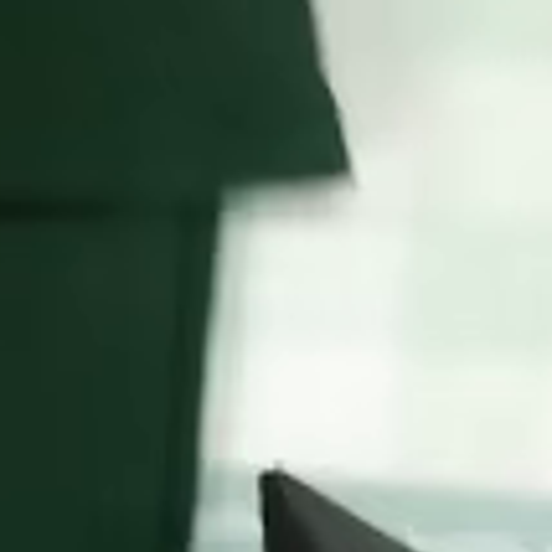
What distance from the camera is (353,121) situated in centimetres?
30.9

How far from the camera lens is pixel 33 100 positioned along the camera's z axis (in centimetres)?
30.8

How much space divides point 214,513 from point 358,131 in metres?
0.116

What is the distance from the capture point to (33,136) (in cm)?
31.0

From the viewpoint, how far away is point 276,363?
32.7 centimetres

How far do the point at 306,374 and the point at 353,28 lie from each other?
92mm

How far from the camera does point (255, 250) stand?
319 mm

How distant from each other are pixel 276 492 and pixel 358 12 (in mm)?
152

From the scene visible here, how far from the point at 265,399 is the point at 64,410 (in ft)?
0.185

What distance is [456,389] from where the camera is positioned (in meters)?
0.322

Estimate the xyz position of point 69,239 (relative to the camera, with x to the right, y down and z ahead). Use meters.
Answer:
(-0.056, -0.010, 0.318)

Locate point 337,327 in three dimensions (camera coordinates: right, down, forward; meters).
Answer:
(0.016, 0.014, 0.322)

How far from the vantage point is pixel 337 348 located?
0.323 m

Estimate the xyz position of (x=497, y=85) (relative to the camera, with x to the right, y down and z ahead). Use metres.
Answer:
(0.054, -0.047, 0.302)

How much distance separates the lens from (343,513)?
178 mm

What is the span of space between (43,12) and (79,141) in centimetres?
3.5

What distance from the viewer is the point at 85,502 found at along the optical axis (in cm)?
33.7

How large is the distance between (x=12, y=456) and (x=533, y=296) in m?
0.148
